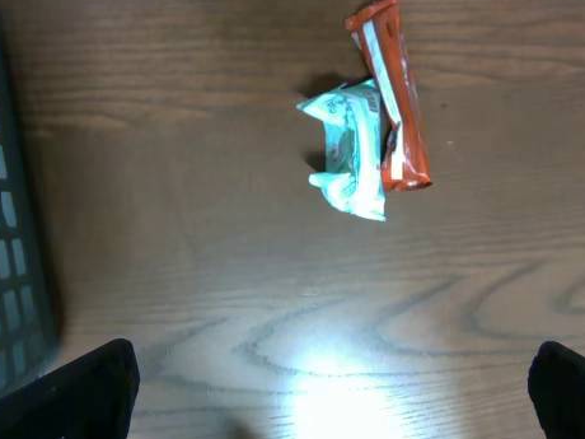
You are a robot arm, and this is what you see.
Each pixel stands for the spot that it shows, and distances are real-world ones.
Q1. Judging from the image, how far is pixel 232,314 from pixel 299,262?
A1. 3.0 in.

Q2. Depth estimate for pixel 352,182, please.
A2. 13.5 in.

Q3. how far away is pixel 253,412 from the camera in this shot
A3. 15.0 in.

